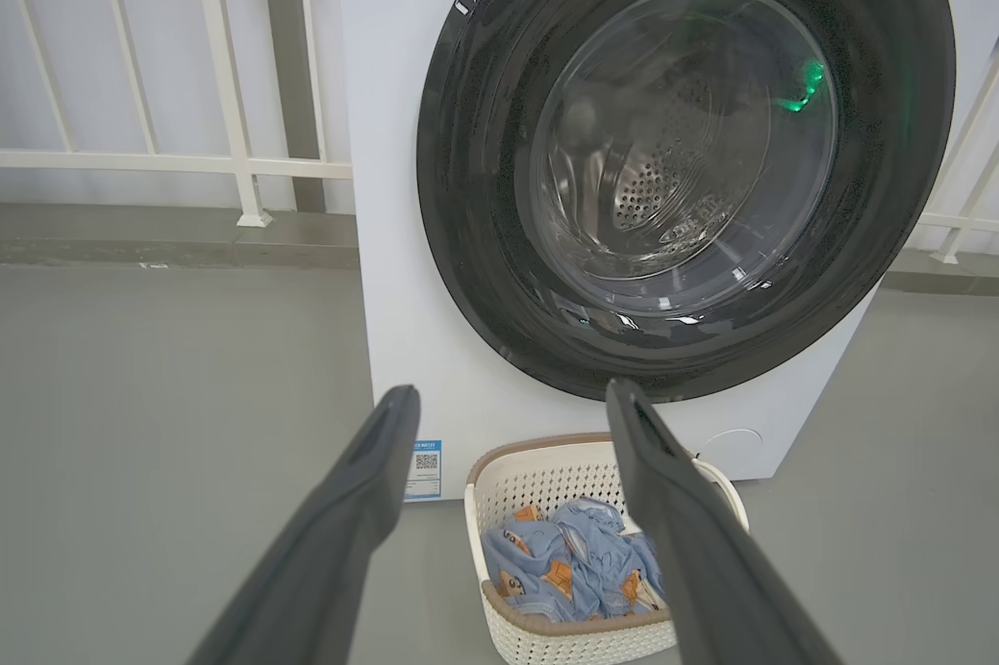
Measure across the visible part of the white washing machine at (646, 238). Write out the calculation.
Physical size ≈ 51.1 cm
Edges: (360, 238), (905, 238)
Apparent size = 905 - 360 = 545 px
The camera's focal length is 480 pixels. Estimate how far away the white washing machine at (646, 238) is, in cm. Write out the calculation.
Depth = focal length * physical size / apparent size = 480 * 51.1 / 545 = 45.0 cm
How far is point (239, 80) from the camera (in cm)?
100.7
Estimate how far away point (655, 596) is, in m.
0.48
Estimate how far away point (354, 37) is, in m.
0.34
